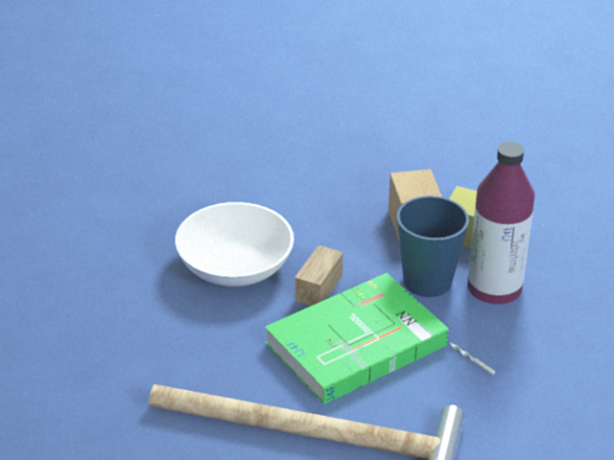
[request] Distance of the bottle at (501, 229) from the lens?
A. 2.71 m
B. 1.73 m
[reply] B. 1.73 m
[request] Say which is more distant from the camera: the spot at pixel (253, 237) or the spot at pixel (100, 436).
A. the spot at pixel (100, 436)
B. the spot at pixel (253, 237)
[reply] B. the spot at pixel (253, 237)
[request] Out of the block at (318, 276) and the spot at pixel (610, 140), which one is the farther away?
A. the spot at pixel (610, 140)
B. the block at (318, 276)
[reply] A. the spot at pixel (610, 140)
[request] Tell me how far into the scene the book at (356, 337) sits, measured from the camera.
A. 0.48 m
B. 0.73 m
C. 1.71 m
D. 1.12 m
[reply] C. 1.71 m
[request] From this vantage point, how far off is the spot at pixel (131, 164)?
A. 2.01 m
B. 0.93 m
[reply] A. 2.01 m
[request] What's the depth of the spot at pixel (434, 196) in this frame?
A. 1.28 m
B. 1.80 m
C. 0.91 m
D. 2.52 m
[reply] B. 1.80 m
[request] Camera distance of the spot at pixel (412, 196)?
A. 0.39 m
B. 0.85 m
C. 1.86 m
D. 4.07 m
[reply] C. 1.86 m
